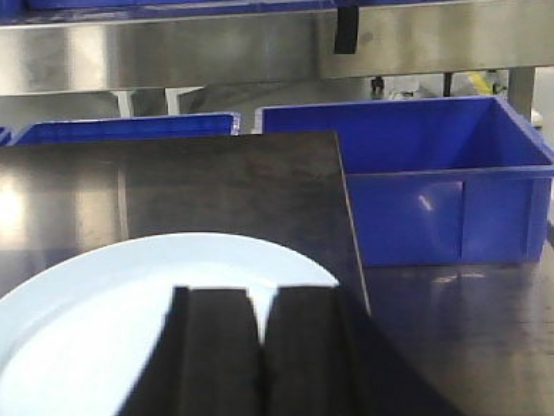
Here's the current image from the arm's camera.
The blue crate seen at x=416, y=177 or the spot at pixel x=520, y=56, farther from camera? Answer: blue crate seen at x=416, y=177
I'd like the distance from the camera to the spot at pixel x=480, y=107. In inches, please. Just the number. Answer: 52.8
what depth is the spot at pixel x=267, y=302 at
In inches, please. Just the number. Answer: 14.9
